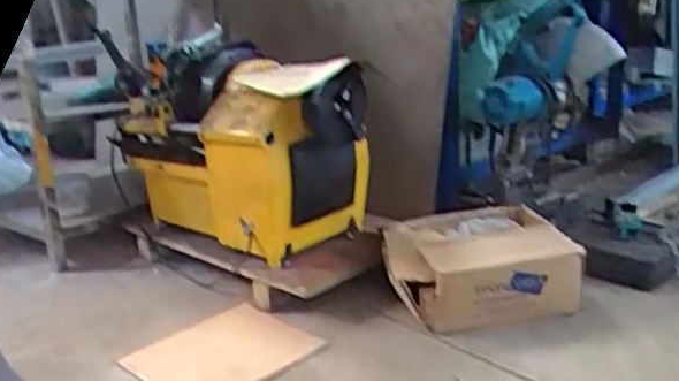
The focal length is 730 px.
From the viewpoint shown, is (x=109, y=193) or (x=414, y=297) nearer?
(x=414, y=297)

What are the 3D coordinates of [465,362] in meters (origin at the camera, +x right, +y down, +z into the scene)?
(0.229, 0.312, 1.330)

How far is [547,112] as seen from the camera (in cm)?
191.6

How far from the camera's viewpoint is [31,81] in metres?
1.822

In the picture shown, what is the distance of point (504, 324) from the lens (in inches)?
56.72

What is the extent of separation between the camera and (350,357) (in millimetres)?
1341

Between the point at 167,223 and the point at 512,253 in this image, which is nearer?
the point at 512,253

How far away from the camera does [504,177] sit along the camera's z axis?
2.009 m

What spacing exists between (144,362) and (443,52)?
105.8 cm

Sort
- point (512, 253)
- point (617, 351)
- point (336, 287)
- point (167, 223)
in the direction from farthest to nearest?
point (167, 223), point (336, 287), point (512, 253), point (617, 351)

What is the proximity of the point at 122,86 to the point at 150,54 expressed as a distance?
1.618 ft

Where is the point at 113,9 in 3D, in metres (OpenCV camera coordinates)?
(-0.823, -0.658, 2.668)

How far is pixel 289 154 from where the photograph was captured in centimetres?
154.1

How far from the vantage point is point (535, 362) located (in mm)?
1297

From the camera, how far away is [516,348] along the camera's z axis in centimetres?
133.9

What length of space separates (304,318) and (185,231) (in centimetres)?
46.4

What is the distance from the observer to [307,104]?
1.548 metres

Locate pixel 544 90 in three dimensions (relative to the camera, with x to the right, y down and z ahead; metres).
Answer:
(0.524, -0.255, 1.866)

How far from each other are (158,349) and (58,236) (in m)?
0.619

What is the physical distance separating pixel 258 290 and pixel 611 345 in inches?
28.59

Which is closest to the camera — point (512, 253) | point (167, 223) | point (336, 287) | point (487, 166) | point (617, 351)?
point (617, 351)

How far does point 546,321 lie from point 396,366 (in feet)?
1.064

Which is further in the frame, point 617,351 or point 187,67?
point 187,67
